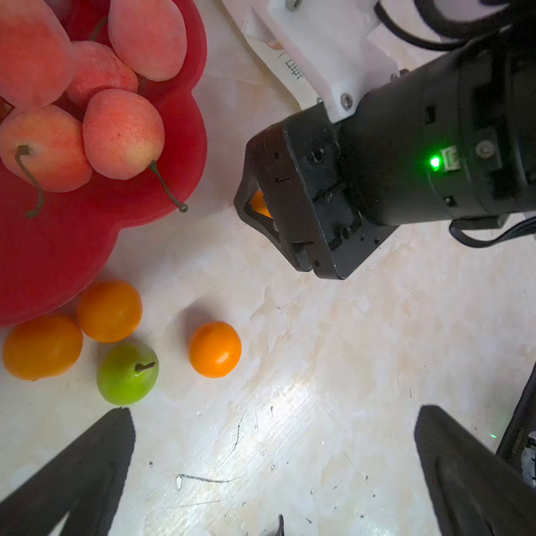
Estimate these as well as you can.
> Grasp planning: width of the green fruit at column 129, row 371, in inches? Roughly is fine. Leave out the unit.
1
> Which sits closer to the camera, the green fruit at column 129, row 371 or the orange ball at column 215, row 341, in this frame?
green fruit
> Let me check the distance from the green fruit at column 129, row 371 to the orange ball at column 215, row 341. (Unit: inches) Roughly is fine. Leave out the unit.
2
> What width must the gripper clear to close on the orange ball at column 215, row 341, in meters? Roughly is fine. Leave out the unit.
0.03
